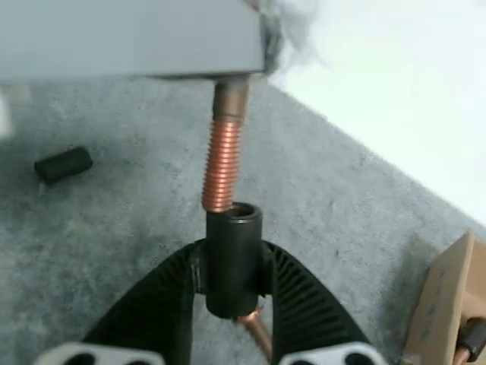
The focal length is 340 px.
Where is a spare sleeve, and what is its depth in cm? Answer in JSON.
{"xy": [64, 164], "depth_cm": 23.7}
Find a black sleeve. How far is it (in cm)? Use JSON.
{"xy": [234, 255], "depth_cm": 11.2}
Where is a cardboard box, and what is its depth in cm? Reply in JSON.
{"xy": [448, 305], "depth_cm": 22.6}
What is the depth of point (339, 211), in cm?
33.0
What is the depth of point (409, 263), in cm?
31.0
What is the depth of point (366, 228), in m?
0.325
